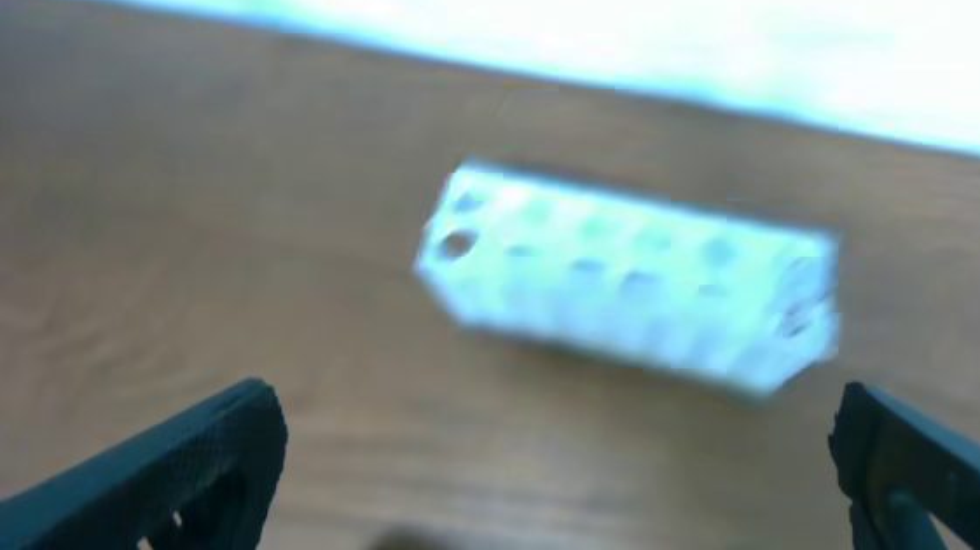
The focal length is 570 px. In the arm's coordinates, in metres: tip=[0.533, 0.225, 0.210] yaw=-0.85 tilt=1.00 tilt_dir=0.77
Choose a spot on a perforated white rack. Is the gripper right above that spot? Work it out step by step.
Perforated white rack: pixel (676, 288)
Going straight down, the gripper lands at: (590, 509)
Gap right in the picture ≈ 0.040 m
Gap up in the picture ≈ 0.081 m
Picture right, in the arm's axes = (cos(yaw), sin(yaw)) = (cos(-0.85), sin(-0.85)) = (0.660, -0.751)
Picture up, in the arm's axes = (-sin(yaw), cos(yaw)) = (0.751, 0.660)
Move = gap right × picture right + gap up × picture up = 0.040 × (0.660, -0.751) + 0.081 × (0.751, 0.660) = (0.087, 0.023) m
Goal = tip + move = (0.533, 0.225) + (0.087, 0.023) = (0.620, 0.248) m
Length of the move = √(0.087² + 0.023²) = 0.090 m
Lined up (within 0.02 m)? 0.090 ≥ 0.02, so no
